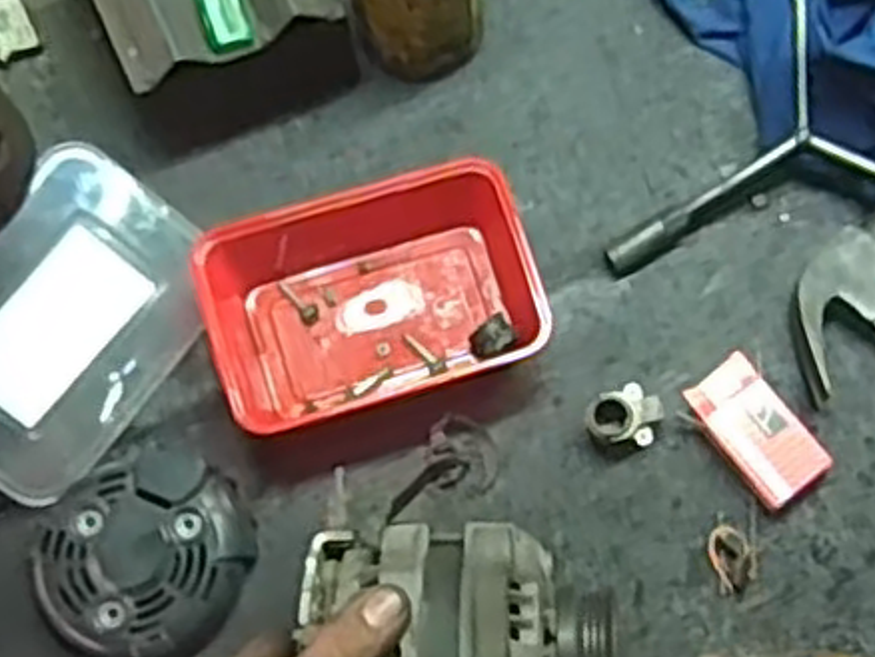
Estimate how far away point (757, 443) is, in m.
0.669
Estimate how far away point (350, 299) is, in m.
0.649
